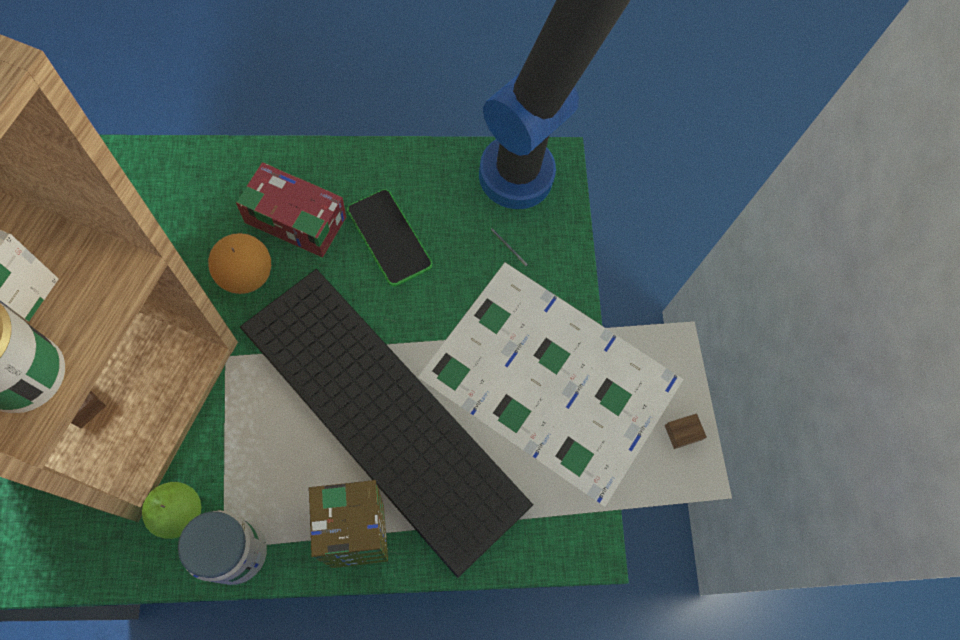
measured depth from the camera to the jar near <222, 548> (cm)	83.6
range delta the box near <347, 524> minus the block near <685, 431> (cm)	-24.5
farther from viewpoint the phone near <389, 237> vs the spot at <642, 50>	spot at <642, 50>
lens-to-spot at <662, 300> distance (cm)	197.7
